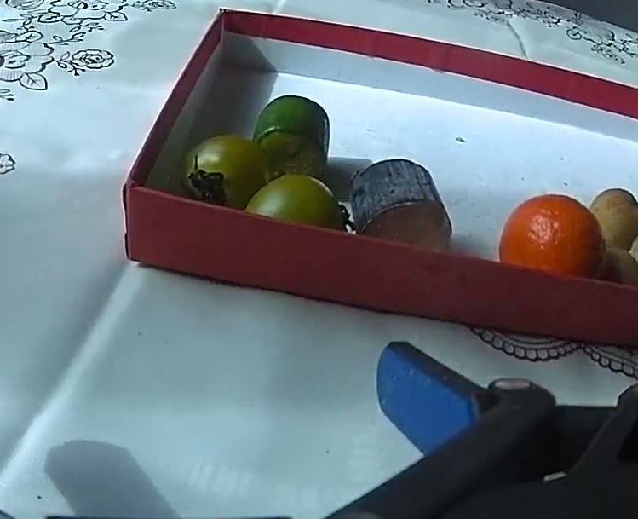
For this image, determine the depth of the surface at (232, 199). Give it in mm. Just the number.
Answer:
225
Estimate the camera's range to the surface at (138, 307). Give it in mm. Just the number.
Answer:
206
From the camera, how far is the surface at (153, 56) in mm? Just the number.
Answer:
352
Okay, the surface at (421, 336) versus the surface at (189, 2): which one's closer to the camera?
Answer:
surface at (421, 336)
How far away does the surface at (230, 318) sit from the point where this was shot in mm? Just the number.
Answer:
210
